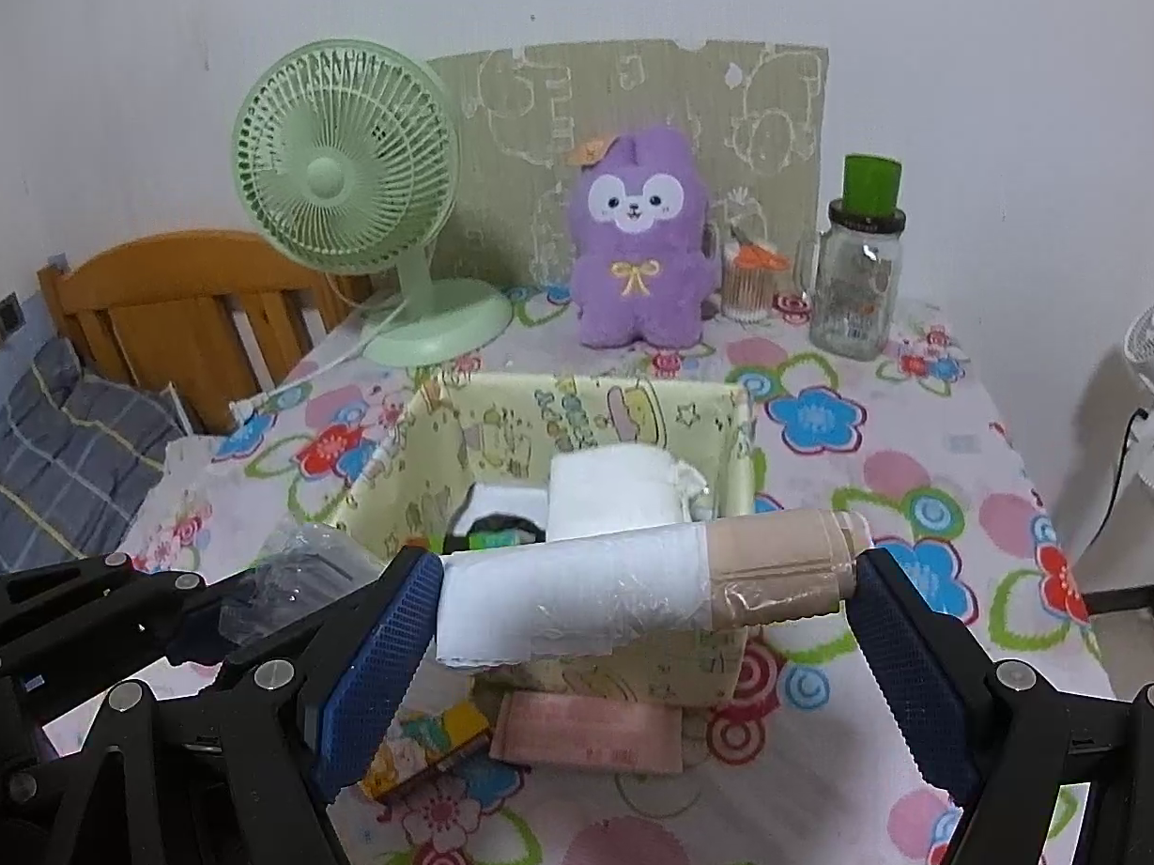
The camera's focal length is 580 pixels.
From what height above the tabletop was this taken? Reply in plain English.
It's 28.6 cm up.
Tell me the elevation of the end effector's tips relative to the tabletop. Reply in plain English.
The tips are 18.1 cm up.
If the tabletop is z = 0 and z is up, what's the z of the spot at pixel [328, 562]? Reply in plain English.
It's 17.9 cm up.
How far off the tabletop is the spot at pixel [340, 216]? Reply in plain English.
It's 17.3 cm up.
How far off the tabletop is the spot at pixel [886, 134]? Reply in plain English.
Its height is 19.5 cm.
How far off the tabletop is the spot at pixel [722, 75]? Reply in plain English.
Its height is 24.4 cm.
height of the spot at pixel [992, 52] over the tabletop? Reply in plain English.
It's 30.9 cm up.
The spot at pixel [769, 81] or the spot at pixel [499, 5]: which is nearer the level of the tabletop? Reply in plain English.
The spot at pixel [769, 81] is lower.
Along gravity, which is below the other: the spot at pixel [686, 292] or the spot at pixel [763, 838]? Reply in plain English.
The spot at pixel [763, 838] is lower.
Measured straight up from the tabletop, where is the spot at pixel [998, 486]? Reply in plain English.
Its height is 0.0 cm.
